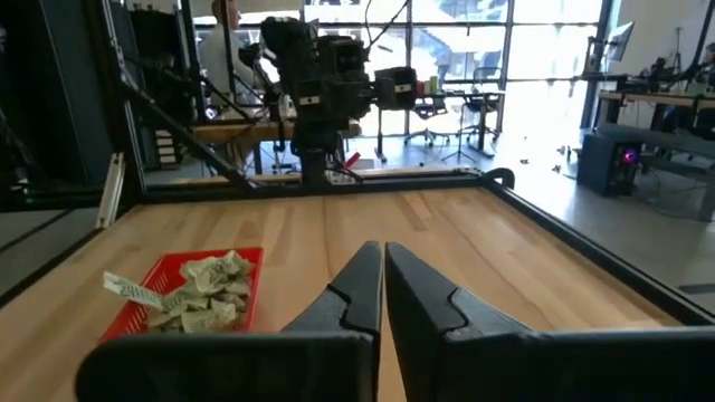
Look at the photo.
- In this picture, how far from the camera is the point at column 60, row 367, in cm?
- It's about 32.6 cm away.
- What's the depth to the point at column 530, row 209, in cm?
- 62.4 cm, roughly.
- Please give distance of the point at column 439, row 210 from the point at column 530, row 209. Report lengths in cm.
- About 15.2 cm.
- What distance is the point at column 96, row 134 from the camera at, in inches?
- The depth is 126.7 in.
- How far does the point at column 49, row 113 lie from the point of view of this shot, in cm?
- That's 300.4 cm.
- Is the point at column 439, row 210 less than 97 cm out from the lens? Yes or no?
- yes
